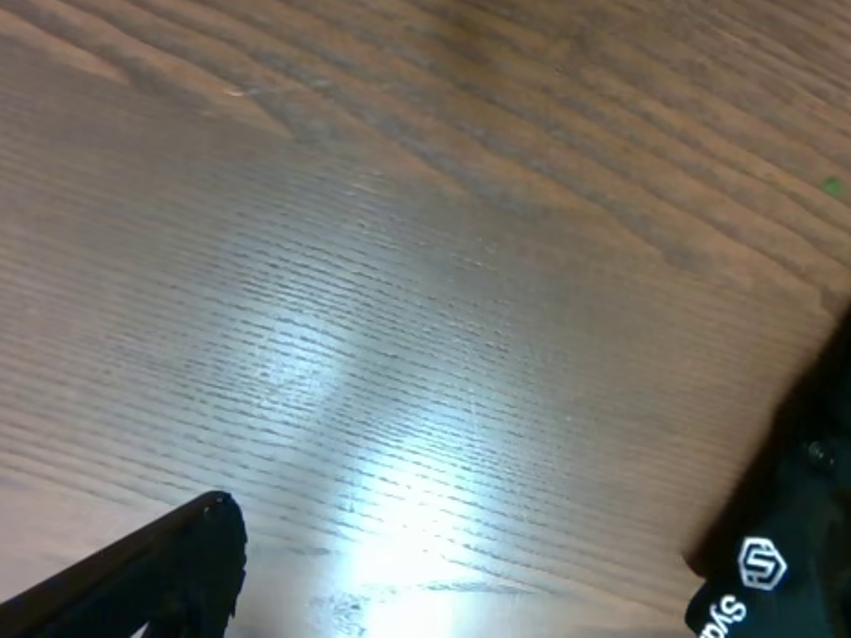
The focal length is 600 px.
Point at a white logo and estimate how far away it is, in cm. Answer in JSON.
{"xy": [761, 563], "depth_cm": 27.3}
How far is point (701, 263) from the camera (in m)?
0.264
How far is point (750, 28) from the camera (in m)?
0.238
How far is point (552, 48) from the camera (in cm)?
23.2
